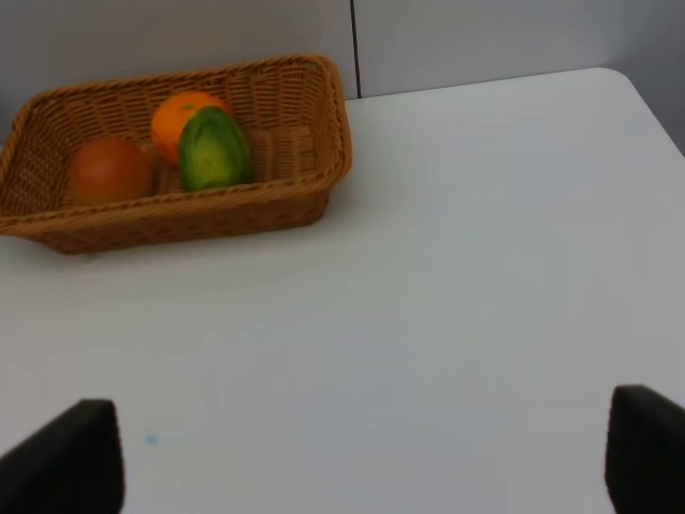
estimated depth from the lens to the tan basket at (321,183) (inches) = 19.6
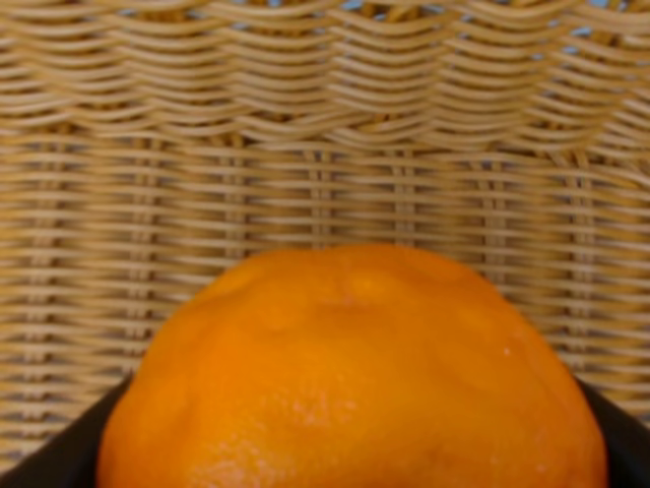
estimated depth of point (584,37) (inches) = 5.6
